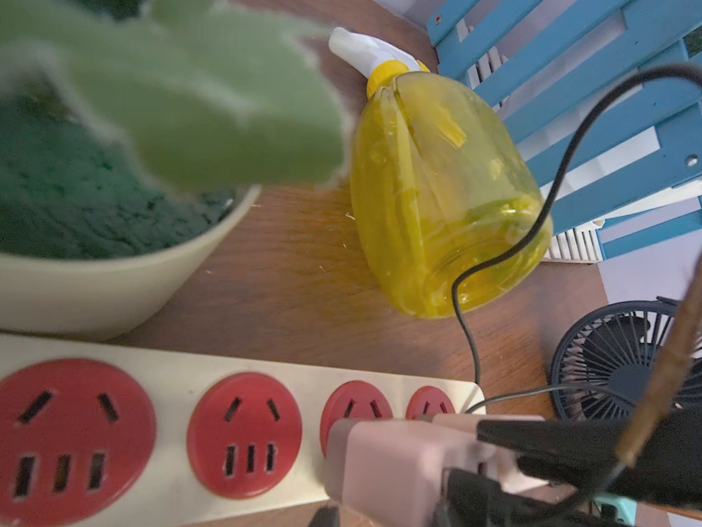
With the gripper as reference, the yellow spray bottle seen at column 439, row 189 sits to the right.
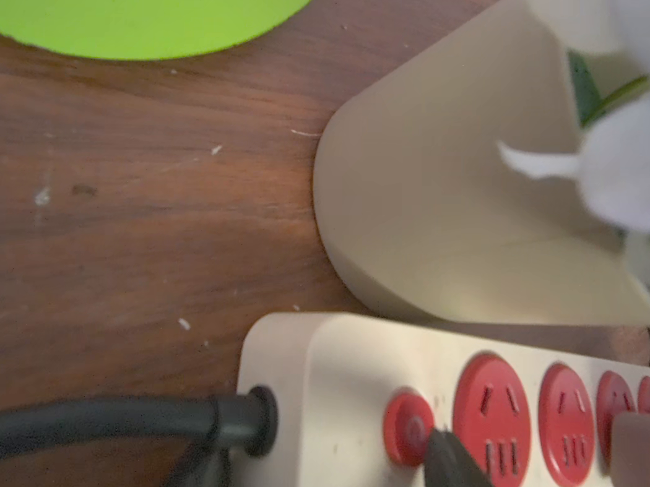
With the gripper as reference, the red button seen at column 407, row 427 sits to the right.
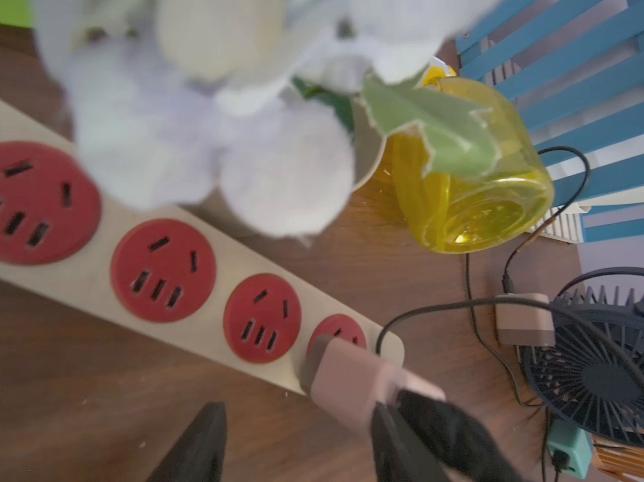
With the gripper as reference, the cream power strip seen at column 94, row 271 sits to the left.
